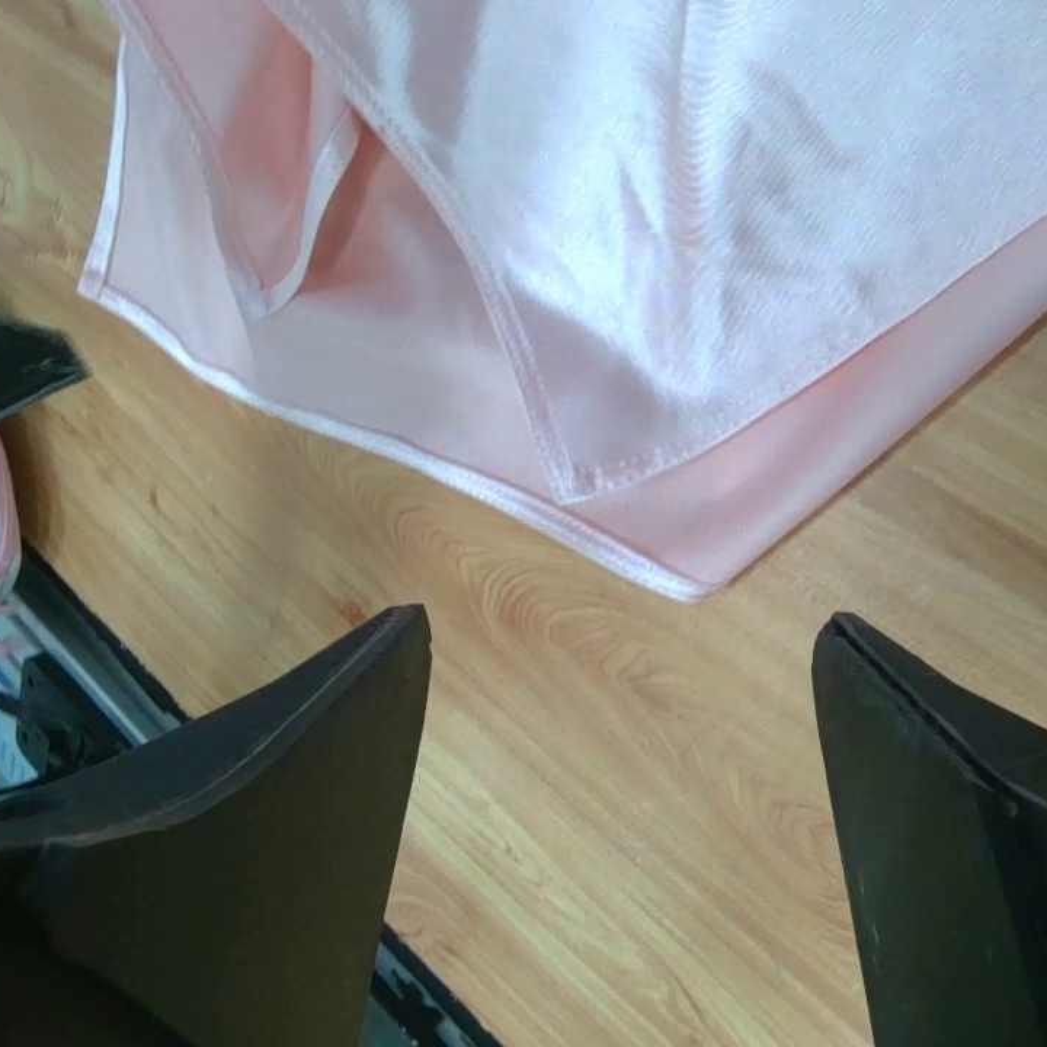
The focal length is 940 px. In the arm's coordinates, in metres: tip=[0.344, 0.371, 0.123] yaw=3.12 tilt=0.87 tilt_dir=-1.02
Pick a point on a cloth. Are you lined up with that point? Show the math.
Cloth: pixel (608, 252)
Spot straight below the gripper: (847, 523)
Error right in the picture ~ -0.070 m
Error up in the picture ~ 0.071 m
Picture right, in the arm's axes = (cos(yaw), sin(yaw)) = (cos(3.12), sin(3.12)) = (-1.000, 0.022)
Picture up, in the arm's axes = (-sin(yaw), cos(yaw)) = (-0.022, -1.000)
Move = error right * picture right + error up * picture up = -0.070 * (-1.000, 0.022) + 0.071 * (-0.022, -1.000) = (0.068, -0.073) m
New position = tip + move = (0.344, 0.371) + (0.068, -0.073) = (0.412, 0.298) m
Distance to move = sqrt(0.068**2 + (-0.073)**2) = 0.100 m
Lined up (within 0.02 m)? 0.100 >= 0.02, so no
